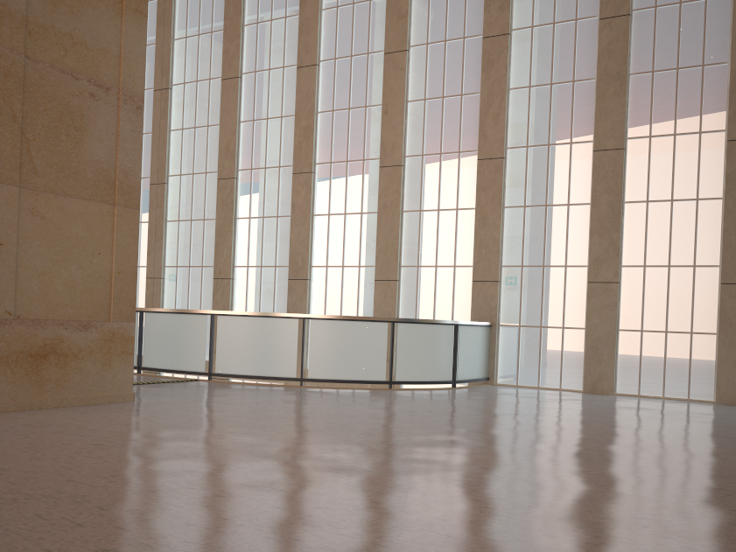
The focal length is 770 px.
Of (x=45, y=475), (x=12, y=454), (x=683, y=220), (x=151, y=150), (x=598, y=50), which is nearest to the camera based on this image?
(x=45, y=475)

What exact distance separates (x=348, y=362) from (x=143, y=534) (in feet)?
43.3

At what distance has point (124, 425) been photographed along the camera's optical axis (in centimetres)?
1106

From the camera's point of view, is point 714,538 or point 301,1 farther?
point 301,1

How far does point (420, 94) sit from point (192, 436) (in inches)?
629

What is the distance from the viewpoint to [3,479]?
285 inches

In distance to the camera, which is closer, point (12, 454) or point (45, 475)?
point (45, 475)

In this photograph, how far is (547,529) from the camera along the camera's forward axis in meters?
6.19

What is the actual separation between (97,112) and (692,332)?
14.6 m

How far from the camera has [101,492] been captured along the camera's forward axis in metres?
6.89

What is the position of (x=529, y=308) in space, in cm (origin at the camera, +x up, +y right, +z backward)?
(-91, 451, -2154)

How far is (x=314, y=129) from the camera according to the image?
25.6 m

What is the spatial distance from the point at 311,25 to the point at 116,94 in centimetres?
1318

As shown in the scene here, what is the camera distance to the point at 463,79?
75.8 ft

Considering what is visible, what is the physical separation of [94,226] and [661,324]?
1387 centimetres

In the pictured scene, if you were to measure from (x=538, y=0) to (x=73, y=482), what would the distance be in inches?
758

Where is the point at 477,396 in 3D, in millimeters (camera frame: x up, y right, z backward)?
(-2824, 2558, -17944)

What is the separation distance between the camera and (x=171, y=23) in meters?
29.2

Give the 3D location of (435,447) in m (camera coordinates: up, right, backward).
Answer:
(-2.29, 0.90, -10.20)

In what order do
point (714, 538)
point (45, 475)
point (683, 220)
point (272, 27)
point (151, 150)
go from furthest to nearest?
point (151, 150) → point (272, 27) → point (683, 220) → point (45, 475) → point (714, 538)

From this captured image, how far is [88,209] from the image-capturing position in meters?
13.4

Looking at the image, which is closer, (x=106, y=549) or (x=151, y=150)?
(x=106, y=549)

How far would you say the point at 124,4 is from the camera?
1412 cm
